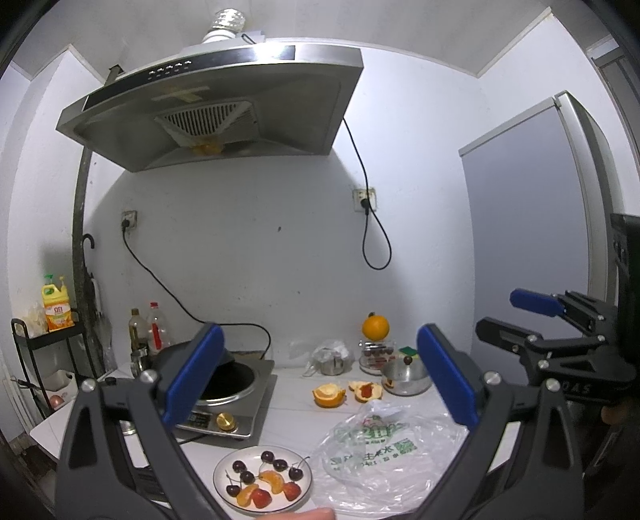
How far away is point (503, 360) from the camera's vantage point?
1.921 ft

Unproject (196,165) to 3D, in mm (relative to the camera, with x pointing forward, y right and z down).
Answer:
(865, -500, -383)

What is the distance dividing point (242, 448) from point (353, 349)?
0.600 m

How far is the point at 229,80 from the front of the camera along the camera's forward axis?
1.435 ft

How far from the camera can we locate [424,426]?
428 millimetres

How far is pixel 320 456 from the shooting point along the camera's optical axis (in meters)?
0.388

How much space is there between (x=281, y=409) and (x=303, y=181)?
79.5 cm

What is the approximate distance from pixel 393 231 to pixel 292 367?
2.198ft

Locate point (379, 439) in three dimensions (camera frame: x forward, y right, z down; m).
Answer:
(0.436, 0.140, 0.417)

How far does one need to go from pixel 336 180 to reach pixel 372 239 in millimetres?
272

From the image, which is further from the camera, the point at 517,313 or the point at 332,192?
the point at 332,192

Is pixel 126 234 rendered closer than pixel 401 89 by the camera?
Yes

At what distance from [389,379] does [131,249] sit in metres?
1.098

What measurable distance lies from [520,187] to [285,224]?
2.673 ft

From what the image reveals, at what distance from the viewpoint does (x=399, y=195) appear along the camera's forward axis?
95.2cm

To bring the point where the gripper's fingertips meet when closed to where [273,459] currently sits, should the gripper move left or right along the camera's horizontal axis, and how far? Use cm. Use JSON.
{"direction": "left", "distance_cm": 9.1}

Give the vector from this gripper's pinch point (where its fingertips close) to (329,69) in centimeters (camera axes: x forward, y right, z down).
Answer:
(28.3, 2.6, -44.3)

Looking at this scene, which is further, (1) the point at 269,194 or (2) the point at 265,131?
(1) the point at 269,194

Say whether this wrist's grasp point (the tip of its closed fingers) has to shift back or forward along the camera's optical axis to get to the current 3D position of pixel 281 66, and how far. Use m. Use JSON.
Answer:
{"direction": "forward", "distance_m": 0.271}

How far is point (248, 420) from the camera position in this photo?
438mm

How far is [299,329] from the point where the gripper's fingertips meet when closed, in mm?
808

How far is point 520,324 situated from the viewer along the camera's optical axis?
21.01 inches

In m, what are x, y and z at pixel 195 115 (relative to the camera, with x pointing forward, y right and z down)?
(0.599, -0.382, -0.443)

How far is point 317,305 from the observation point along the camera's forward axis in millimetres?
909

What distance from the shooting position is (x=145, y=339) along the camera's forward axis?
0.750 meters

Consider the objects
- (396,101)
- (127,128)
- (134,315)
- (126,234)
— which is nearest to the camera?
(127,128)

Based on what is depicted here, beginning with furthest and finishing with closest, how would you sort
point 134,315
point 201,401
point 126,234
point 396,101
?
point 396,101, point 126,234, point 134,315, point 201,401
